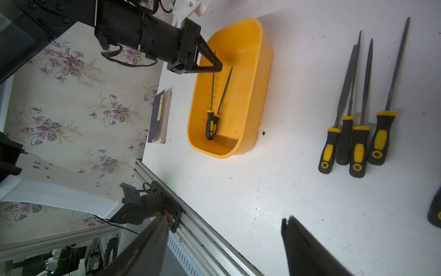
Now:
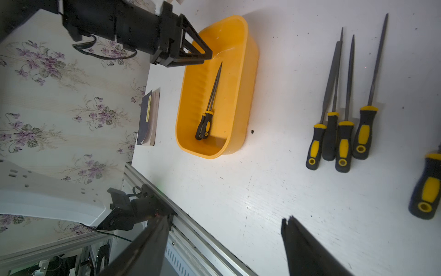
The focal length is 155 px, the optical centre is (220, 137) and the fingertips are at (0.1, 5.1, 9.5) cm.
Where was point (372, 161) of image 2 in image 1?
[389, 167]
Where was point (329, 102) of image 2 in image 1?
[344, 105]
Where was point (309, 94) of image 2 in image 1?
[323, 98]
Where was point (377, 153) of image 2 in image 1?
[394, 159]
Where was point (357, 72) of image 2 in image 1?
[375, 76]
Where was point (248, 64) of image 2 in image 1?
[262, 66]
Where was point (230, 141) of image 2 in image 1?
[242, 141]
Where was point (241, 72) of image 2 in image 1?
[254, 74]
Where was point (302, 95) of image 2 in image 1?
[316, 98]
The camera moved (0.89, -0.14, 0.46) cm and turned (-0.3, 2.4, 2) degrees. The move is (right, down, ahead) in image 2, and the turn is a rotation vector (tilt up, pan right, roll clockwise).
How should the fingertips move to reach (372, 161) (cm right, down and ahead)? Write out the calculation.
Same point in image 1: (389, 167)
Lens distortion: small
Without the rotation = (389, 167) rotated by (0.3, -2.4, -2) degrees = (376, 159)
Shift in x = 376 - 372 = 4 px, too small to triangulate
Estimated depth ≈ 18.7 cm
Right of the camera ≈ 18.4 cm
Down from the camera ≈ 2.7 cm
From the fingertips = (right, down, depth) - fingertips = (18.4, 2.7, 18.7) - (0.1, 5.1, 9.5) = (18.3, -2.4, 9.2) cm
Between the fingers? no
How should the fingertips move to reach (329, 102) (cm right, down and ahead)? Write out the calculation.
Same point in image 1: (344, 105)
Lens distortion: small
Without the rotation = (344, 105) rotated by (0.3, -2.4, -2) degrees = (333, 101)
Shift in x = 333 - 329 = 4 px, too small to triangulate
Estimated depth ≈ 22.2 cm
Right of the camera ≈ 15.6 cm
Down from the camera ≈ -4.7 cm
From the fingertips = (right, down, depth) - fingertips = (15.6, -4.7, 22.2) - (0.1, 5.1, 9.5) = (15.5, -9.8, 12.7) cm
Between the fingers? no
